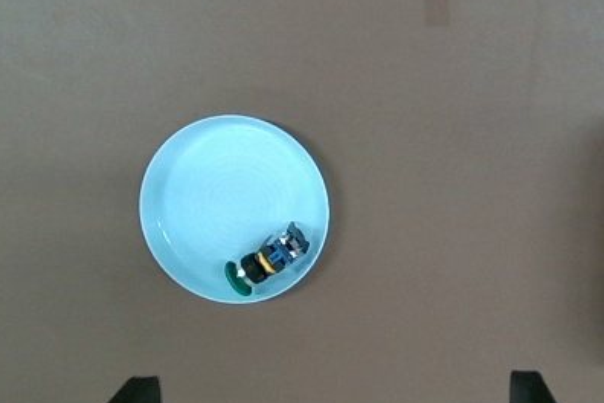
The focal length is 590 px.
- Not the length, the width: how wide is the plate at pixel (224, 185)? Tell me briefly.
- 182 mm wide.
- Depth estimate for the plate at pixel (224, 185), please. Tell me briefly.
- Close to 579 mm.
